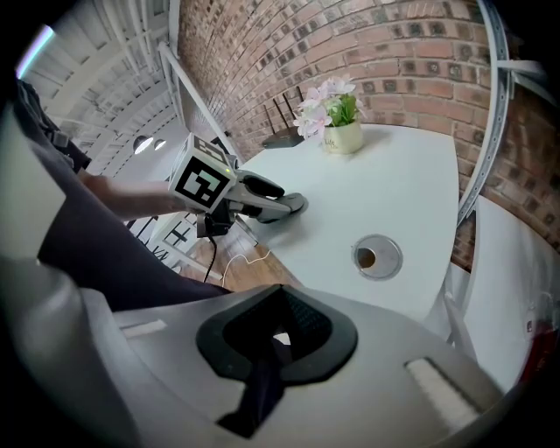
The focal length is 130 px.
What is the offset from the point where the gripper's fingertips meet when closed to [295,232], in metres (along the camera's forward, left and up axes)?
(0.124, -0.027, 0.030)

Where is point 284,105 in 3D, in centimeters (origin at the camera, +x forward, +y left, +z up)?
(64.9, -0.5, 68.4)

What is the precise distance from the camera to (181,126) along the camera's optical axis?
340.5 cm

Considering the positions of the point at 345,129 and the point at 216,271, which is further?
the point at 216,271

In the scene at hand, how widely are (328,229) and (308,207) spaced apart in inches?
2.68

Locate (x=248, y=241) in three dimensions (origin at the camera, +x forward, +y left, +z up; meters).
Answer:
(1.398, 0.379, -0.246)

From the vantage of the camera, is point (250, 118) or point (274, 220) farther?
point (250, 118)

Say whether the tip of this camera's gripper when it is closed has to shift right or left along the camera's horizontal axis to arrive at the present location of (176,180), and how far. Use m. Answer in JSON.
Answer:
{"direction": "left", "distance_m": 0.117}

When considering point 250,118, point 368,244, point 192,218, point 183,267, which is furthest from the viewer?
point 192,218

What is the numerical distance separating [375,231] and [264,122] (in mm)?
1113

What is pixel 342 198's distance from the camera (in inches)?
9.22

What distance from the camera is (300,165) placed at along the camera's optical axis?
15.21 inches

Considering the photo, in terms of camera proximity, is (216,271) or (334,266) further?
(216,271)

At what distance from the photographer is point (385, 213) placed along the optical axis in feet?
0.579

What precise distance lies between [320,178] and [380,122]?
1.330 feet

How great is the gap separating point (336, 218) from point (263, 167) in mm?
397

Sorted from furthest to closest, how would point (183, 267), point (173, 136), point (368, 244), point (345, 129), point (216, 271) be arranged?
1. point (173, 136)
2. point (183, 267)
3. point (216, 271)
4. point (345, 129)
5. point (368, 244)

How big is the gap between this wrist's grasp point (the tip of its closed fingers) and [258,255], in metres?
1.170

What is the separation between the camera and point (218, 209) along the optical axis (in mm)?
174

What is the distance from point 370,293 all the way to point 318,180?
0.249 meters

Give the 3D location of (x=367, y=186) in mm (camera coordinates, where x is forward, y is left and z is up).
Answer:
(226, -159, 62)

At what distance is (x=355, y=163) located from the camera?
0.286m

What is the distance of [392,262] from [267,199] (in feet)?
0.654

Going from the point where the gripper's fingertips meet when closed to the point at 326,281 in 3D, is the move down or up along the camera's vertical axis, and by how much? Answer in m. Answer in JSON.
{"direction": "down", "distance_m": 0.027}

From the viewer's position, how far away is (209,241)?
5.657 ft

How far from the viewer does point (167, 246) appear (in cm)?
78.6

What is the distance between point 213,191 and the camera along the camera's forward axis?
0.491ft
